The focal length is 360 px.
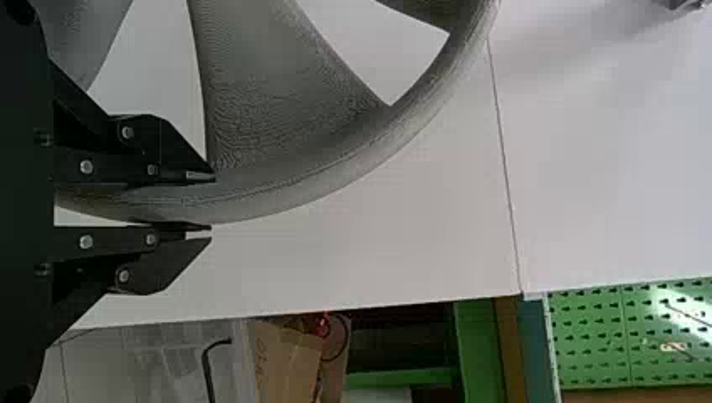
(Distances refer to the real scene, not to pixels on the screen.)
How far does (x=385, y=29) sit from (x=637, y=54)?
267 mm

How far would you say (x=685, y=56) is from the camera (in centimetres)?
36.8

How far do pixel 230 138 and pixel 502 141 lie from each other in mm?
331

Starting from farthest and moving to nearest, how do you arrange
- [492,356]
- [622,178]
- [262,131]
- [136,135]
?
[492,356], [622,178], [262,131], [136,135]

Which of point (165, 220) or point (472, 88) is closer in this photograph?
point (165, 220)

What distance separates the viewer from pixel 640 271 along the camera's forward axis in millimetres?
382

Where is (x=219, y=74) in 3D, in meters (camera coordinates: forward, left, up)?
(0.154, 0.059, 0.056)

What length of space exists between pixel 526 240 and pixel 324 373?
0.720 meters

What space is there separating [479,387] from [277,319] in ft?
1.497

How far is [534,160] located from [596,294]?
103.0cm

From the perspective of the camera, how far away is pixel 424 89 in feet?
0.469

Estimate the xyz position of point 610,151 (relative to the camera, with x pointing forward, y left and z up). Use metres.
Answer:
(0.382, -0.269, 0.056)

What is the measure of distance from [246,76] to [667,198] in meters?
0.435

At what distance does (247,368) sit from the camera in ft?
2.560

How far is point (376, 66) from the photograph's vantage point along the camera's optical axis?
0.418 m

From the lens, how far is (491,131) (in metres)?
0.401

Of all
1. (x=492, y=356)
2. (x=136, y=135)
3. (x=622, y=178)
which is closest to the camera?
(x=136, y=135)

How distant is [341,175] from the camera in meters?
0.140

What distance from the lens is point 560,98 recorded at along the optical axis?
0.388 metres

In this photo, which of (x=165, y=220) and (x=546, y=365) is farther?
(x=546, y=365)

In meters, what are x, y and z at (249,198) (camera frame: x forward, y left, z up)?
(0.132, 0.040, 0.002)

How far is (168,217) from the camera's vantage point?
0.420 ft

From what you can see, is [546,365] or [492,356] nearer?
[546,365]
